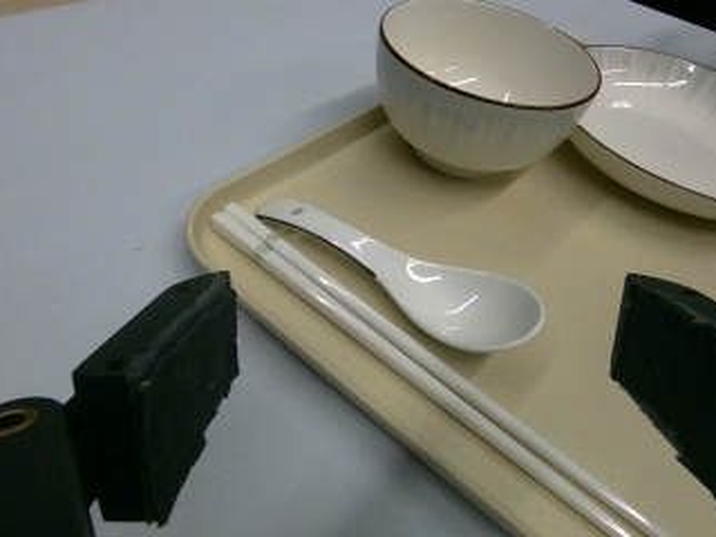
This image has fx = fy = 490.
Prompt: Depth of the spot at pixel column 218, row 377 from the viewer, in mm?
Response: roughly 89 mm

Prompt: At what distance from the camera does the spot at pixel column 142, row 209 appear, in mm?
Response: roughly 235 mm

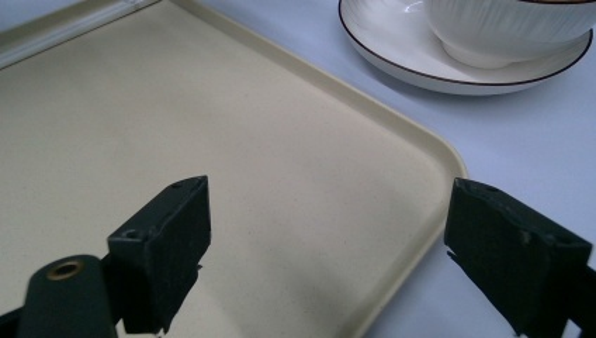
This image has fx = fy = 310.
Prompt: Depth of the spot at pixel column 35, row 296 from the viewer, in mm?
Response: roughly 54 mm

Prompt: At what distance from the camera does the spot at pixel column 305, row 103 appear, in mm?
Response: roughly 220 mm

